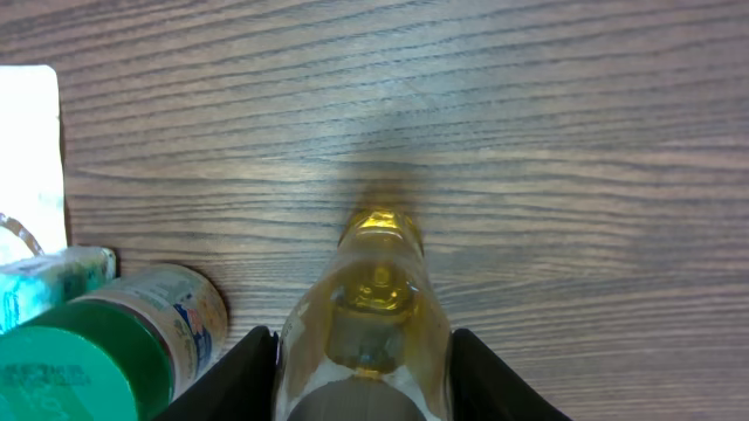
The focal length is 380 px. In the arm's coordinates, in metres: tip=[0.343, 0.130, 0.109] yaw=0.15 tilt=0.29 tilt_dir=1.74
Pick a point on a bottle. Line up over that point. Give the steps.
Bottle: pixel (365, 335)
Spot straight below the gripper: (370, 348)
Error right in the image ≈ -0.001 m
Error up in the image ≈ 0.006 m
Image right, in the arm's axes = (cos(yaw), sin(yaw)) = (cos(0.15), sin(0.15)) = (0.989, 0.149)
Image up, in the arm's axes = (-sin(yaw), cos(yaw)) = (-0.149, 0.989)
Move = error right × image right + error up × image up = -0.001 × (0.989, 0.149) + 0.006 × (-0.149, 0.989) = (-0.002, 0.006) m
New position = tip + move = (0.343, 0.130) + (-0.002, 0.006) = (0.341, 0.136) m
Length of the move = √((-0.002)² + 0.006²) = 0.006 m
Lined up before the move (within 0.02 m)? 0.006 < 0.02, so yes
